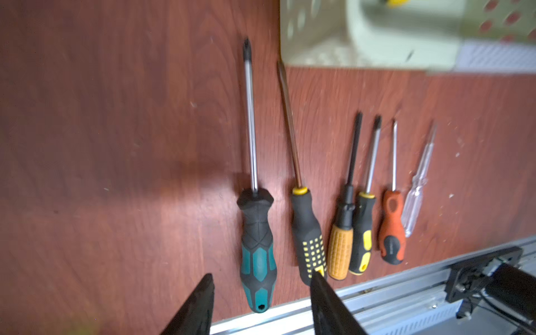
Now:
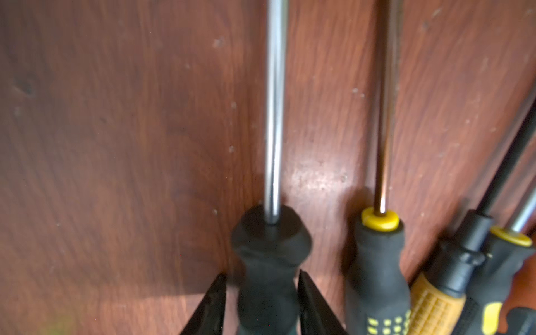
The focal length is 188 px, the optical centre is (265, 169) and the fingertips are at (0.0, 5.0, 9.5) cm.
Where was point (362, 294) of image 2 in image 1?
[297, 229]
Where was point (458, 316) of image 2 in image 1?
[351, 241]
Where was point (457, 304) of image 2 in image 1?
[349, 233]
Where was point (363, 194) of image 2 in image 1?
[292, 180]
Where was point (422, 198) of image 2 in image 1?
[322, 181]
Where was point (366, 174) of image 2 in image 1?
[291, 170]
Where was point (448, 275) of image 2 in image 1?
[342, 219]
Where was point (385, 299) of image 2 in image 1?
[308, 229]
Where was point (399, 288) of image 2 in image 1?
[313, 222]
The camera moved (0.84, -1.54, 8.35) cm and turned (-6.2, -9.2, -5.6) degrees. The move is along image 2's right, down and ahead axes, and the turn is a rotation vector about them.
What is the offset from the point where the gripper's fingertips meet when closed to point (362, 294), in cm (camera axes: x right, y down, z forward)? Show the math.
Same point in image 1: (297, 229)
Lens distortion: small
Without the rotation = (297, 229) rotated by (6.2, 9.2, 5.6) degrees = (323, 213)
Shift in y = 213 − 294 = -81 px
Pixels from centre = 213 − 169 = 44 px
Depth = (focal length × move down − pixels from centre × move ahead) / shift = (188 × (-1.54) − 44 × 8.35) / (-81) = (-289.52 − 367.4) / (-81) = -656.92 / (-81) = 8.1 cm
Right of the camera ≈ 4.2 cm
Down from the camera ≈ 5.1 cm
Offset = (right, down, depth) − fingertips = (4.2, 5.1, 8.1) − (0.0, 5.0, 9.5) = (4.2, 0.1, -1.4) cm
Would closing now pinch that exact spot? maybe
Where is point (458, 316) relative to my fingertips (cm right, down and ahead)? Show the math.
Same point in image 1: (351, 241)
Lens distortion: small
Without the rotation = (351, 241) rotated by (6.2, 9.2, 5.6) degrees = (379, 234)
Shift in y = 234 − 316 = -82 px
Pixels from centre = 234 − 169 = 65 px
Depth = (focal length × move down − pixels from centre × move ahead) / shift = (188 × (-1.54) − 65 × 8.35) / (-82) = (-289.52 − 542.75) / (-82) = -832.27 / (-82) = 10.1 cm
Right of the camera ≈ 10.5 cm
Down from the camera ≈ 7.4 cm
Offset = (right, down, depth) − fingertips = (10.5, 7.4, 10.1) − (0.0, 5.0, 9.5) = (10.5, 2.4, 0.6) cm
Would closing now pinch that exact spot? no
